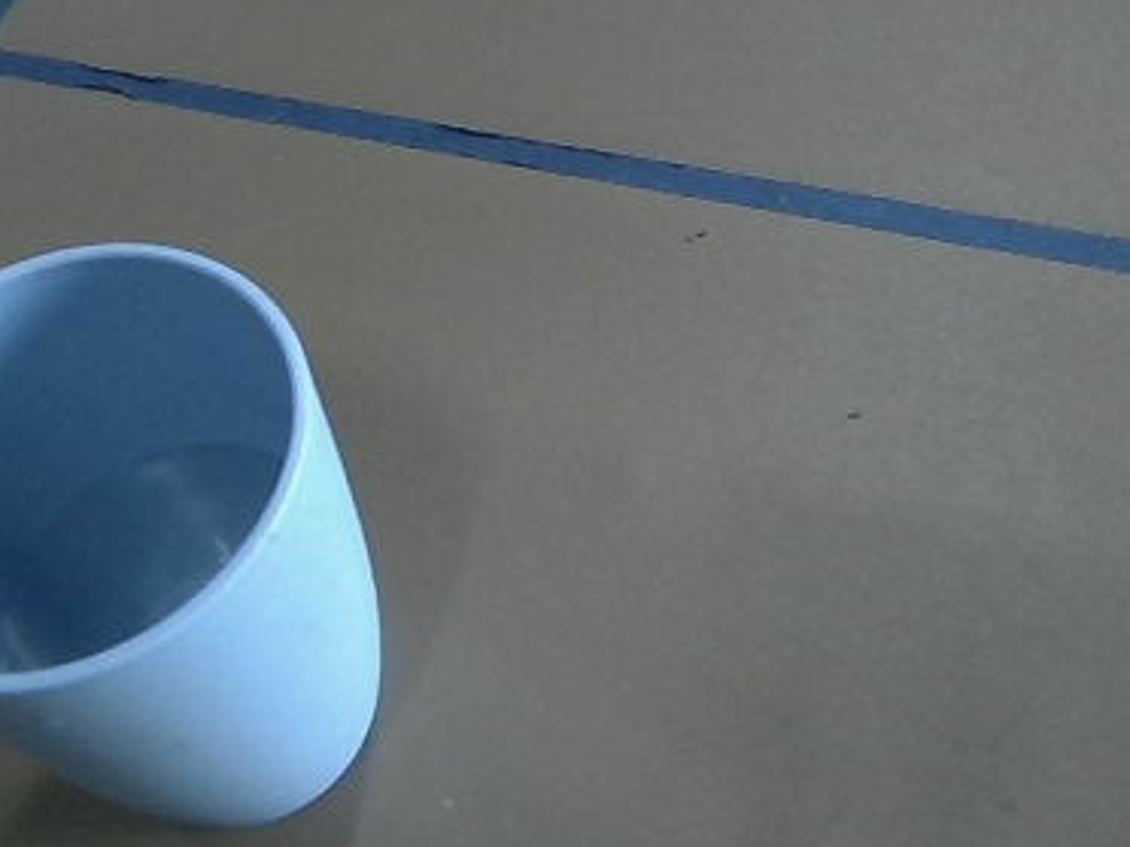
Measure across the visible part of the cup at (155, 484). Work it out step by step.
Physical size ≈ 7.7 cm
Edges: (4, 738), (268, 298)
Apparent size = √((268 − 4)² + (738 − 298)²) = 513 px
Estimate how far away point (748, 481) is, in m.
0.312
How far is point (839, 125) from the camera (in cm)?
36.8
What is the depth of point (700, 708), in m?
0.284
